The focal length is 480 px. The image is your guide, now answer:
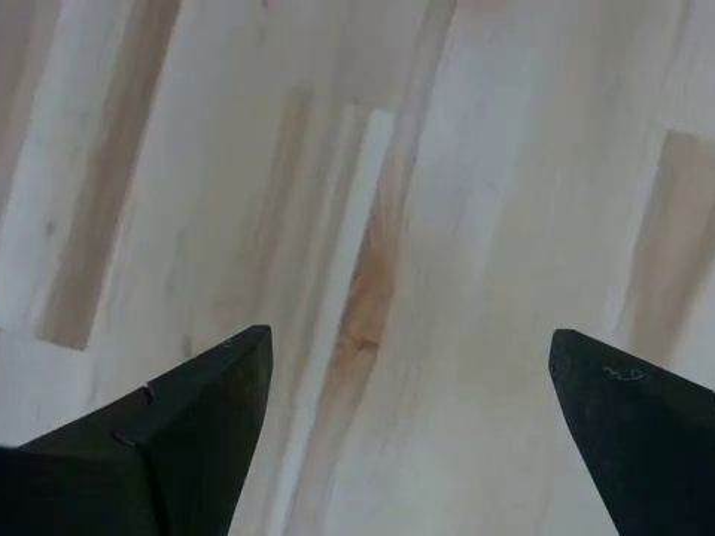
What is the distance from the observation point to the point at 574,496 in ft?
0.555

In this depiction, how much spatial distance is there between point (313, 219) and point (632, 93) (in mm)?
124

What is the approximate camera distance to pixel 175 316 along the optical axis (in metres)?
0.178

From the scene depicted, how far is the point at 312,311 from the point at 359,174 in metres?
0.053

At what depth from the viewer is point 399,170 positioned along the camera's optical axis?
0.175m

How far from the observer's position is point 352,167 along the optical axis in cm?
17.5

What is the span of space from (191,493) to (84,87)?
169mm

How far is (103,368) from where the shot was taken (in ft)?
0.587

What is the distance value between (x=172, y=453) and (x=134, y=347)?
0.420 feet

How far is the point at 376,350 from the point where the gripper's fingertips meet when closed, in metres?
0.066

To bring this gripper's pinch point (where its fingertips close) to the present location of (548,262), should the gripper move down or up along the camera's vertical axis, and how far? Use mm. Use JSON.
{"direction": "up", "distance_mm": 22}

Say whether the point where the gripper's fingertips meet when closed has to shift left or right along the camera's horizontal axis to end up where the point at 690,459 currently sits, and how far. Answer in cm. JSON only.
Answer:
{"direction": "right", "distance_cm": 3.3}

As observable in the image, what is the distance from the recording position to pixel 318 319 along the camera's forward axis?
0.574ft

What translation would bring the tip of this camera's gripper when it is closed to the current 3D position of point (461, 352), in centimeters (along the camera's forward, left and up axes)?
(6.3, -2.5, -1.0)

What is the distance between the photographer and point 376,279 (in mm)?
174

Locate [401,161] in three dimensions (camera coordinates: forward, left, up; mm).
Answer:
(175, -16, 38)

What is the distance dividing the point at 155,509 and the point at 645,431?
0.235ft

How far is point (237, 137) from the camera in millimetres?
178

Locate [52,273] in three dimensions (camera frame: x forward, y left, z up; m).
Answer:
(0.180, 0.113, -0.002)

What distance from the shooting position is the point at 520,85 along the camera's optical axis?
0.567 ft

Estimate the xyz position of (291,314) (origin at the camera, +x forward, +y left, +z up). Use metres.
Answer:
(0.176, 0.024, -0.017)

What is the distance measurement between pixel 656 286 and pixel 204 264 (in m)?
0.163
